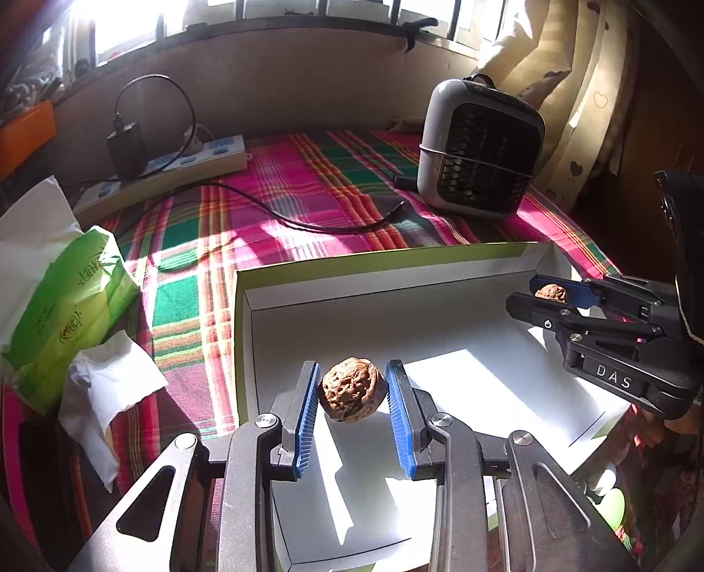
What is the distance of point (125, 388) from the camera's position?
3.86 inches

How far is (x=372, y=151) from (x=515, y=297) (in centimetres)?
28.7

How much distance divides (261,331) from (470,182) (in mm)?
211

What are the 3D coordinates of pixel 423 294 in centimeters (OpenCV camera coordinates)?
(4.7, -0.3, 17.5)

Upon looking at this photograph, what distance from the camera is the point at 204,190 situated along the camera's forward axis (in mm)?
243

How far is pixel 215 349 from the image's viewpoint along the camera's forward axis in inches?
5.47

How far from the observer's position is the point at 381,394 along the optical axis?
10.6cm

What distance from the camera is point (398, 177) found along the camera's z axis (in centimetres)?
27.0

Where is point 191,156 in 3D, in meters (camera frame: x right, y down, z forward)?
(-0.193, -0.172, 0.251)

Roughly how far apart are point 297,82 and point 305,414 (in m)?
0.49

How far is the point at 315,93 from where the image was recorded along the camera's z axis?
14.51 inches

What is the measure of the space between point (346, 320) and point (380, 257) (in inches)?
1.63

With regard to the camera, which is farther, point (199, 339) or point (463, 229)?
point (463, 229)

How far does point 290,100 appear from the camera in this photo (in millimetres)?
364

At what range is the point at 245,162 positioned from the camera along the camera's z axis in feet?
0.89

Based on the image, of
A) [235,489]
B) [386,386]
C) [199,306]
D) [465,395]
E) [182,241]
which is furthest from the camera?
[182,241]

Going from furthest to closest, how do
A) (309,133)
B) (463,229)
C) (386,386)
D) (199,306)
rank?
(309,133)
(463,229)
(199,306)
(386,386)

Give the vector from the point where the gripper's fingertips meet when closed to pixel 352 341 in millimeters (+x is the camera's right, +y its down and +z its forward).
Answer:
(1, -12, 19)

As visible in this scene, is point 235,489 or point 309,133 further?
point 309,133

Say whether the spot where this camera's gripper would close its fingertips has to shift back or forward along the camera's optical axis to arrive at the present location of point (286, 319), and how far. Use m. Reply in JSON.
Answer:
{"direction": "forward", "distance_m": 0.024}

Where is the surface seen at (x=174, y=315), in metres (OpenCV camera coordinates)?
(-0.115, 0.010, 0.149)

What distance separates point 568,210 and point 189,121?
104.9cm

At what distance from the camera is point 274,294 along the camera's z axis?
0.15 meters

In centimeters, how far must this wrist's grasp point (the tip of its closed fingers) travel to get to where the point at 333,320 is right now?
3.6

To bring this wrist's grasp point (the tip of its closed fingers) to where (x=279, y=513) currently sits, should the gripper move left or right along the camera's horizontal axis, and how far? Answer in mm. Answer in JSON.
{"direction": "left", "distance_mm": 32}

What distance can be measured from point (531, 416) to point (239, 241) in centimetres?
23.6

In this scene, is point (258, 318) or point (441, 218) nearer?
point (258, 318)
